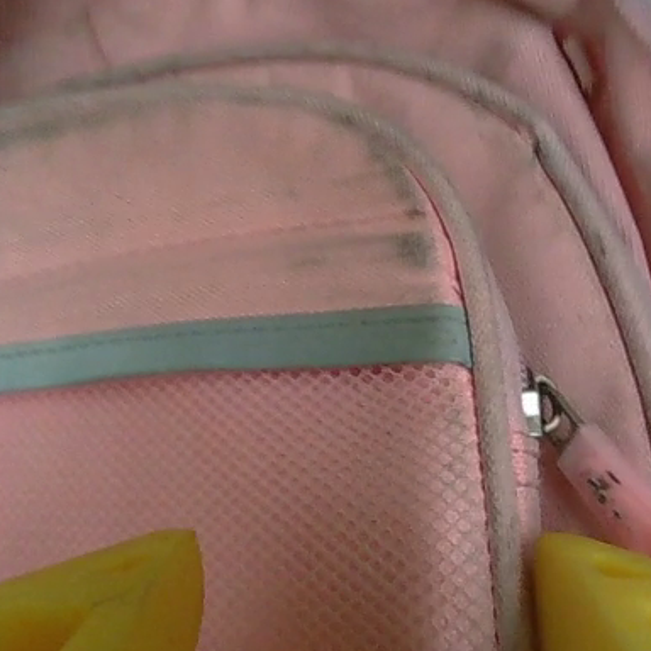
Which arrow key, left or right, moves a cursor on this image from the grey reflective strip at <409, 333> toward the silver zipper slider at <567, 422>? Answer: Right.
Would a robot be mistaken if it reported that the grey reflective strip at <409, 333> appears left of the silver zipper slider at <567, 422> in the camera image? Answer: No.
